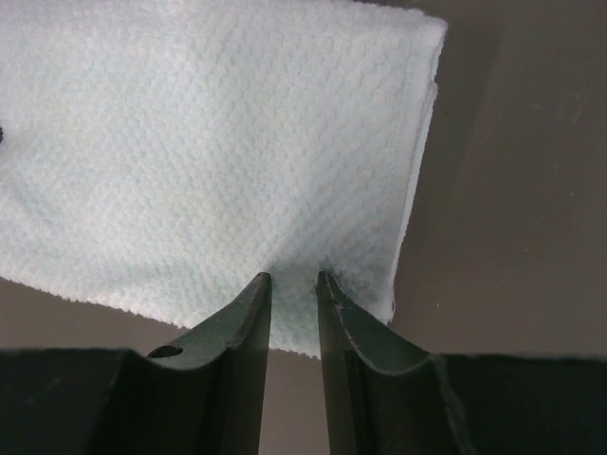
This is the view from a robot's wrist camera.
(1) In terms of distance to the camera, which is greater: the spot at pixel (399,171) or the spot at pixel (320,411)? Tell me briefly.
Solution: Farther: the spot at pixel (320,411)
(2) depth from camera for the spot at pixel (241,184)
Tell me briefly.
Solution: Around 144 millimetres.
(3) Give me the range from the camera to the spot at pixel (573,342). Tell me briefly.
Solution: 138 millimetres, roughly.
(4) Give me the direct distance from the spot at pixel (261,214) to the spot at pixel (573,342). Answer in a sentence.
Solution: I'd say 127 millimetres.
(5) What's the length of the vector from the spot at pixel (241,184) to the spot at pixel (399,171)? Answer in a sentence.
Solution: I get 59 millimetres.
